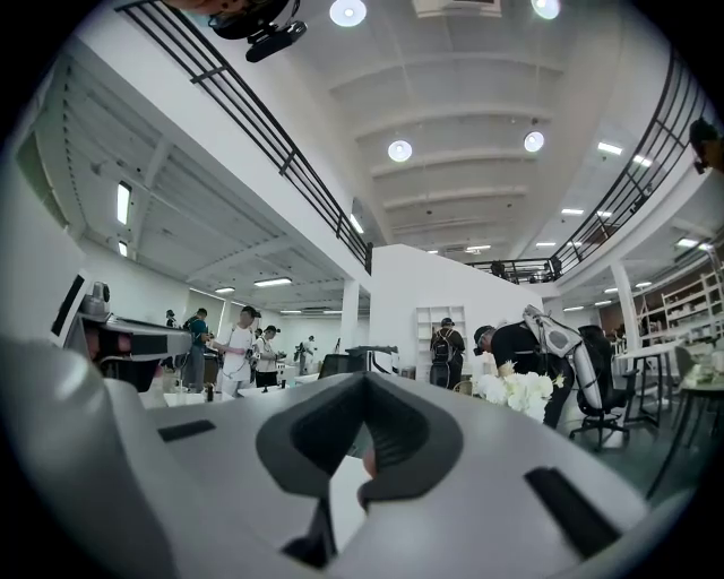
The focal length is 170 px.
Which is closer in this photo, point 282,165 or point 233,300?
point 282,165

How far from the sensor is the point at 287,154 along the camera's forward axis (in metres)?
2.023

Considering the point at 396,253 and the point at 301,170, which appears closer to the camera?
the point at 301,170

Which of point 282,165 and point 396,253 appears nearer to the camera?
point 282,165

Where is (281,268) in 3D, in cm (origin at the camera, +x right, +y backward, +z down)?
(-193.9, -373.6, -47.6)

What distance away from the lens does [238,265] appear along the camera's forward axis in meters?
3.615

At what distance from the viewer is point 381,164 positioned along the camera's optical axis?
497.6cm

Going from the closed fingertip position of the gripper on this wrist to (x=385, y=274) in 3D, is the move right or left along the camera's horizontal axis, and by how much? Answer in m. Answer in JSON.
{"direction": "right", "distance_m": 0.552}

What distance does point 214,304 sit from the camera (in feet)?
18.578

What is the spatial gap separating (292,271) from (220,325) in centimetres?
495.9

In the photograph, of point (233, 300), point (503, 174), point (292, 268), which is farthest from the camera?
point (233, 300)

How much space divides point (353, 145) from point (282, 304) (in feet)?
21.293

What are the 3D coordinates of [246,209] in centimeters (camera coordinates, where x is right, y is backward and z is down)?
(-164.3, -197.2, -110.2)

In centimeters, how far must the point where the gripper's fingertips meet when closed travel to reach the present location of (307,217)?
254.8

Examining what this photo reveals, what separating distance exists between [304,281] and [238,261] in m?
1.808

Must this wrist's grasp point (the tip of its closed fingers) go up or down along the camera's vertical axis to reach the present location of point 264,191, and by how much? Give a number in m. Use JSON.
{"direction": "up", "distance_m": 1.098}

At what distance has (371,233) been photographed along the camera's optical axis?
22.959 ft

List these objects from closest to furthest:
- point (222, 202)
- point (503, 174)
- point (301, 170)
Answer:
1. point (222, 202)
2. point (301, 170)
3. point (503, 174)

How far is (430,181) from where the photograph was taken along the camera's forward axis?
5.359 meters

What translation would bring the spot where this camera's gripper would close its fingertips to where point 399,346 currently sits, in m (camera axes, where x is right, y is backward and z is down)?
(0.799, -3.559, 1.236)

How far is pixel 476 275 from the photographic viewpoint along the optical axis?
11.768 ft

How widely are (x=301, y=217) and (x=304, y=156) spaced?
1.533 meters

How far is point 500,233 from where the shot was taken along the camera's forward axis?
6990mm

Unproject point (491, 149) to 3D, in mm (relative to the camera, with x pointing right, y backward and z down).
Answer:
(4016, -3736, -4405)

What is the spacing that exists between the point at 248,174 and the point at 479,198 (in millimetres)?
7415

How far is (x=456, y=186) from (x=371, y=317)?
5686mm

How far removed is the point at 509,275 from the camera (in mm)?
4959
